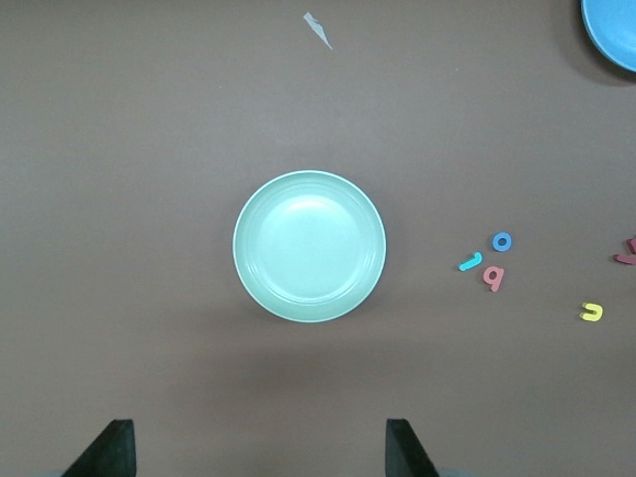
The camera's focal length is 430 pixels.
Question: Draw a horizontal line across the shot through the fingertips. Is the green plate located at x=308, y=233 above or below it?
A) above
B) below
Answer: A

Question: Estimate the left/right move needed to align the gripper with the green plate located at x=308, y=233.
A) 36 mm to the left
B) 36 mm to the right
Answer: B

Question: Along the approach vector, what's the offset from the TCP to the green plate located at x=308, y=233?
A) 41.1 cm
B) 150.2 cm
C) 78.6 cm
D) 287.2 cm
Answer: A

